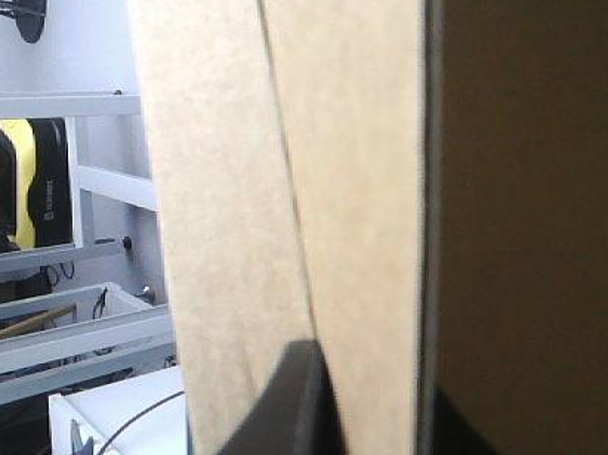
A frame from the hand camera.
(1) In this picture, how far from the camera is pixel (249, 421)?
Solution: About 88mm.
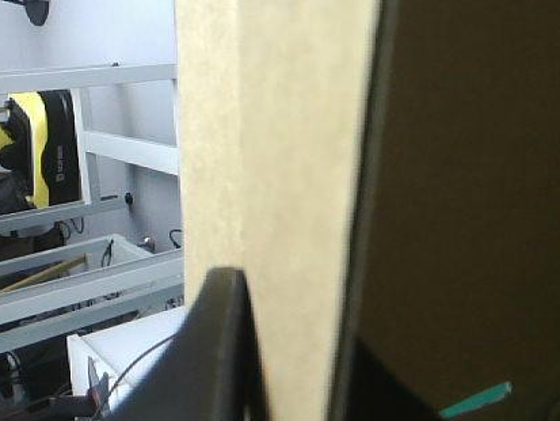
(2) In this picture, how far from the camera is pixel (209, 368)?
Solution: About 83mm.
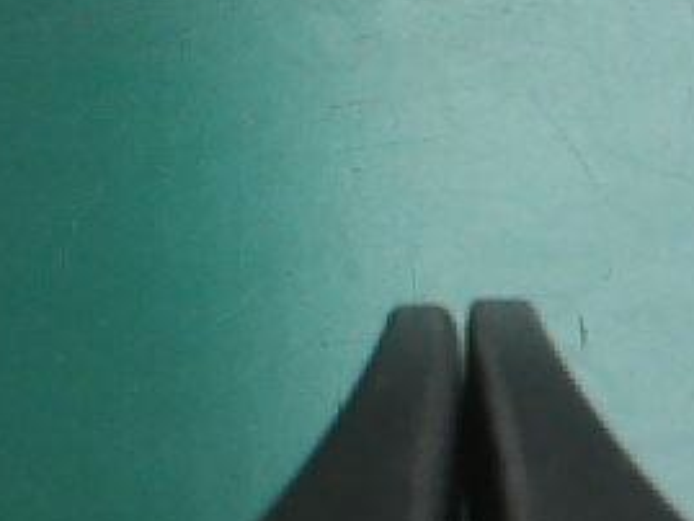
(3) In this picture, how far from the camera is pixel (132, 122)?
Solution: About 292mm.
